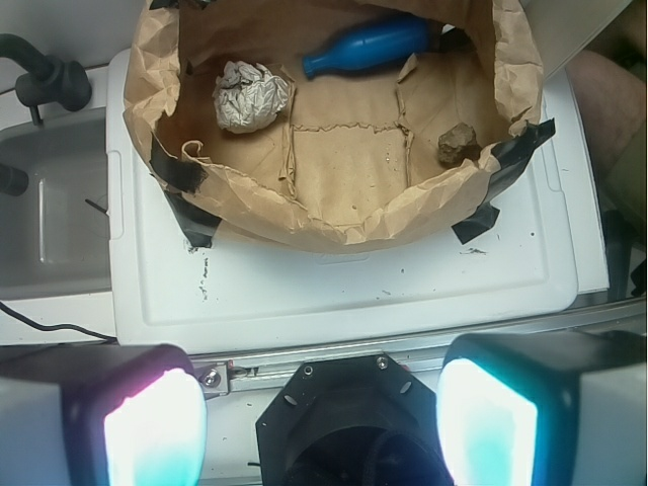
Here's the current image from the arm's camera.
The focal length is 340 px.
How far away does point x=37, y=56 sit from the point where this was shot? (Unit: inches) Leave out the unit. 10.6
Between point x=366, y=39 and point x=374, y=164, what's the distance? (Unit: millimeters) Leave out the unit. 107
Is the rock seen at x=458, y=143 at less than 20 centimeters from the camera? no
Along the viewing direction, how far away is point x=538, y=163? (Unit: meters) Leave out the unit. 0.298
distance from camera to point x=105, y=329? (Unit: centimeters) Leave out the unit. 31.3
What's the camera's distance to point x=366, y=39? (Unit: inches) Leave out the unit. 11.0
